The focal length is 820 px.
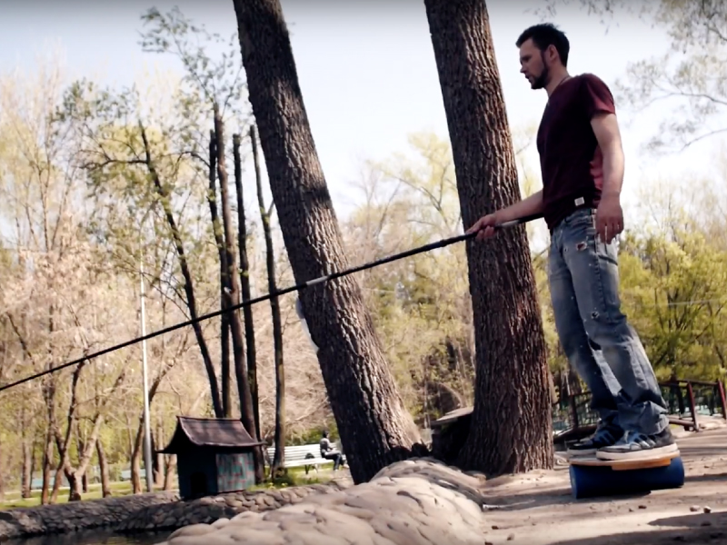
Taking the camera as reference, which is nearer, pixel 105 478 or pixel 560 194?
pixel 560 194

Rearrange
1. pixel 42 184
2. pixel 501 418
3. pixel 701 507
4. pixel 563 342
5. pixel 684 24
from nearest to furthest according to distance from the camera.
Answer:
pixel 701 507 < pixel 563 342 < pixel 501 418 < pixel 684 24 < pixel 42 184

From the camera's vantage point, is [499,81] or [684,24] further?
[684,24]

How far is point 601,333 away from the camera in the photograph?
286 cm

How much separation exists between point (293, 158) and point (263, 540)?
382 cm

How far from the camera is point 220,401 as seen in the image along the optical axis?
1777 cm

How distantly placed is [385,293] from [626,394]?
26.1 m

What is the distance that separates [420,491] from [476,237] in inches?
38.8

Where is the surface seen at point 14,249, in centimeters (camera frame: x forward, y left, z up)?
(2100, 892, 59)

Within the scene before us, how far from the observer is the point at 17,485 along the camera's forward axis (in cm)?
3375

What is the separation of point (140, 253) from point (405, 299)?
13.9 m

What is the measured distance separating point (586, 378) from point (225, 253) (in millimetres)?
13361

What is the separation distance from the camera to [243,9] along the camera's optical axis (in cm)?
590

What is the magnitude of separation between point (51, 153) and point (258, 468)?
10993mm

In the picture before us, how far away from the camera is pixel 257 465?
14758 millimetres

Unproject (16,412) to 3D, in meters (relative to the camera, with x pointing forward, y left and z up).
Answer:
(22.06, 9.30, -3.77)

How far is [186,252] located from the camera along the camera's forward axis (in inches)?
702

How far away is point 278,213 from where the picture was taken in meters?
5.66

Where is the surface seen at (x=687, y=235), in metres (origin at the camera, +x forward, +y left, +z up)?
(24.11, -9.50, 1.08)

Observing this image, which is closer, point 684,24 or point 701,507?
point 701,507

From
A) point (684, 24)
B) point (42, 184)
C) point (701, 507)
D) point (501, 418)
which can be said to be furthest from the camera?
point (42, 184)

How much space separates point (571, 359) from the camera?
126 inches

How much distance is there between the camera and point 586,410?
12430 millimetres
